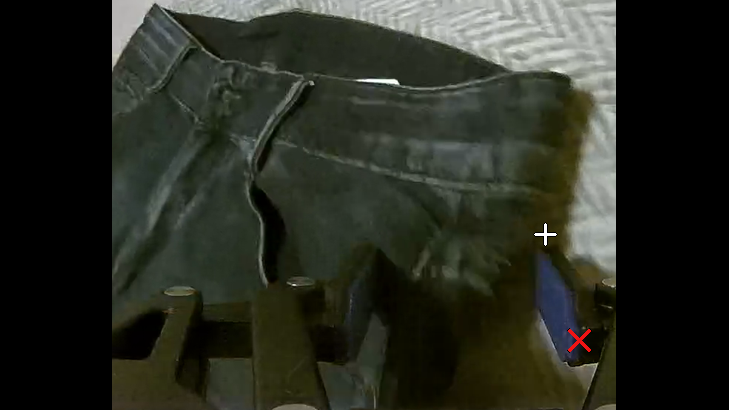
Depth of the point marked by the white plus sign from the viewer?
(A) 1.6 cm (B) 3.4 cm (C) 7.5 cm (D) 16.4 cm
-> D
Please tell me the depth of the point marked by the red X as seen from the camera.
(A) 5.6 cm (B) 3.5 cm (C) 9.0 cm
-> C
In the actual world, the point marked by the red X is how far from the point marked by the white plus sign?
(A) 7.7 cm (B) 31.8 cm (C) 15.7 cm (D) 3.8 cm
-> A
